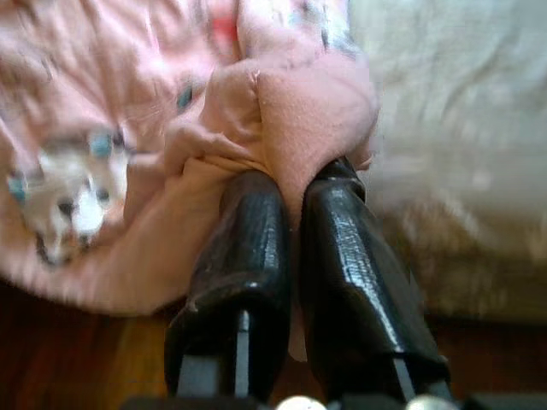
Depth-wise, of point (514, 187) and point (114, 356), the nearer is point (514, 187).
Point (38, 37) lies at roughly 17.6 inches from the camera.
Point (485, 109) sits 19.1 inches from the camera.
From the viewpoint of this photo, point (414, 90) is 19.6 inches away.
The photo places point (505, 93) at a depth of 19.8 inches.
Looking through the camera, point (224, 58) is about 19.2 inches away.
